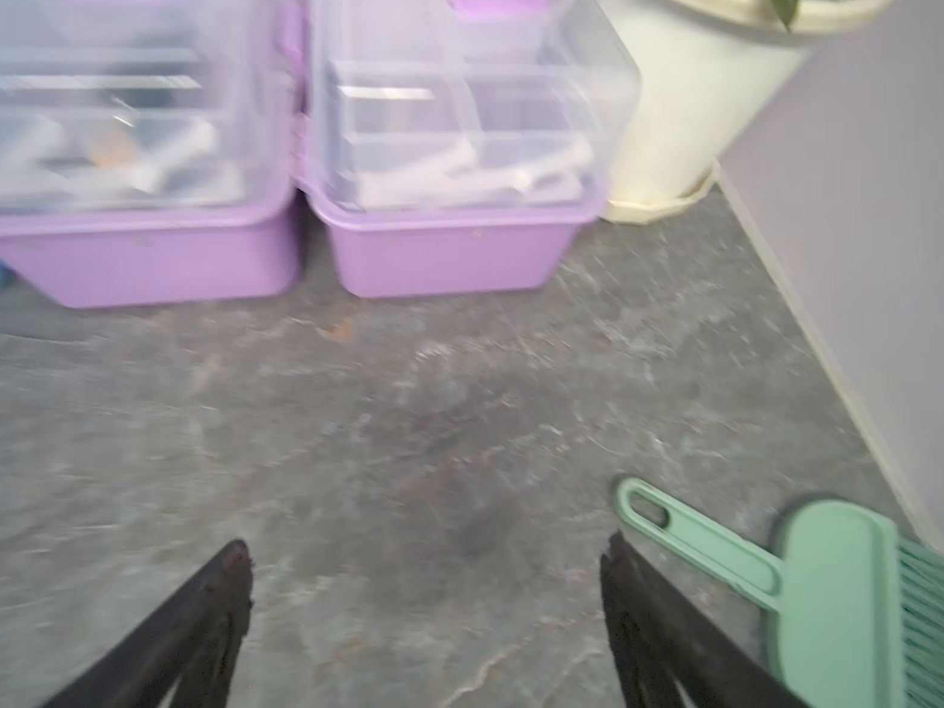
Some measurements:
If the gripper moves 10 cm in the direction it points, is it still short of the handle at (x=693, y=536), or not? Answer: no
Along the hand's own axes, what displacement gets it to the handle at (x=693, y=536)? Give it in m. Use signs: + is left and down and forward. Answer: (-0.140, 0.091, 0.083)
